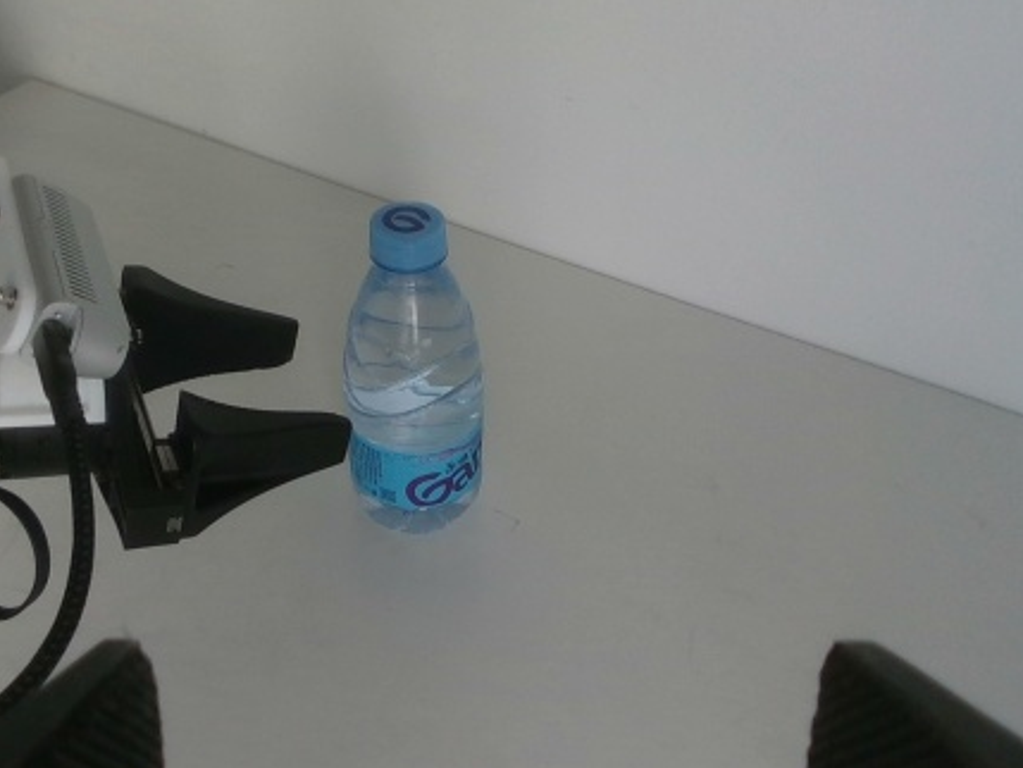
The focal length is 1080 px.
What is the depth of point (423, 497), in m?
0.514
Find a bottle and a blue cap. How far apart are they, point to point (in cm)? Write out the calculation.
Bottle: at (411, 344), depth ≈ 46.7 cm
Blue cap: at (411, 246), depth ≈ 44.7 cm
Gap in the image plane ≈ 3.9 cm
Depth gap = 46.7 − 44.7 = 2.0 cm
Distance = √(gap in the image plane² + depth gap²) = √(3.9² + 2.0²) = 4.4 cm
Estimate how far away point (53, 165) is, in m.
0.778
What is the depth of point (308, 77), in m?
0.717
